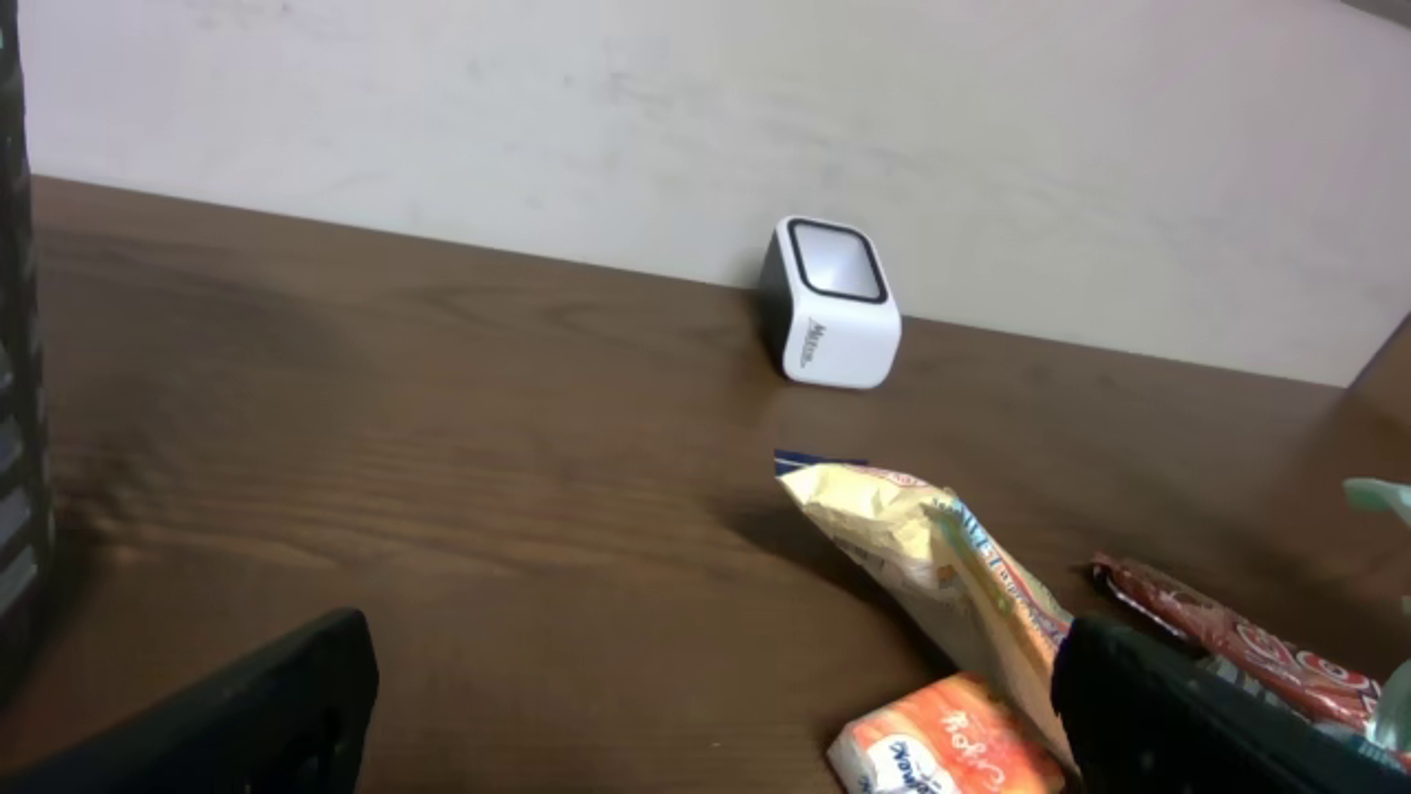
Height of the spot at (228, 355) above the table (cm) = 0
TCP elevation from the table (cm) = 17
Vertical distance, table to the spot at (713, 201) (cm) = 7
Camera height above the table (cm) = 25
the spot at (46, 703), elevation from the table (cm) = 0
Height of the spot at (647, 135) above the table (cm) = 11
